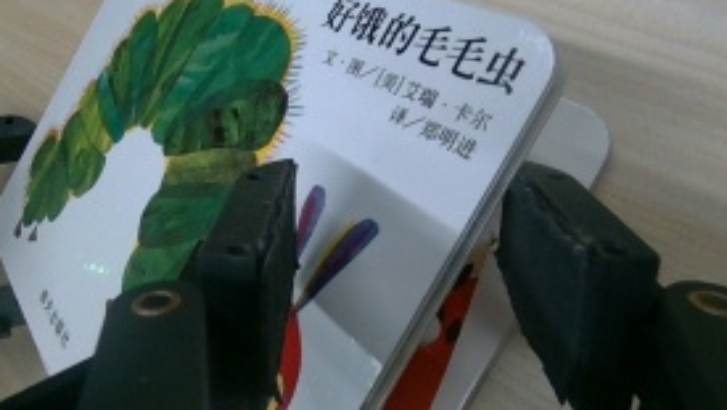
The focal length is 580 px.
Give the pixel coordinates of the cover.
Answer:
(183,115)

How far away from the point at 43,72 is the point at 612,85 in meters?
0.234

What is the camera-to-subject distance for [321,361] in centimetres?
9.7

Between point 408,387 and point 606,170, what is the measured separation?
0.233 ft

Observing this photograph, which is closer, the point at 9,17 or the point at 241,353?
the point at 241,353

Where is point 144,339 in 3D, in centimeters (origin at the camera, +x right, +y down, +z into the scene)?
(-2.4, 1.5, 6.3)

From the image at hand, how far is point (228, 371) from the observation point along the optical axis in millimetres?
76

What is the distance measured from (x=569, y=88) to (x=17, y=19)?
0.261 m

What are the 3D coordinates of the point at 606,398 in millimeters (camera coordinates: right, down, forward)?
(31, 25, 76)

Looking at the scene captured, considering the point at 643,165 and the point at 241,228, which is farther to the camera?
the point at 643,165

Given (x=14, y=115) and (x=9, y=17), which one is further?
(x=9, y=17)

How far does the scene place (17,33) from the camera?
0.872ft

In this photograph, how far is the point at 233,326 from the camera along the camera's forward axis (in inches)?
2.92

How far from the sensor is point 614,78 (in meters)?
0.136

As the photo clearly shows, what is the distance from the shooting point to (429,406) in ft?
0.474

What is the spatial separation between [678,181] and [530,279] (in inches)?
2.40

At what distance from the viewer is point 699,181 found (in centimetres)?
12.5

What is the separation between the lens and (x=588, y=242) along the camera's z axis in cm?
7.3
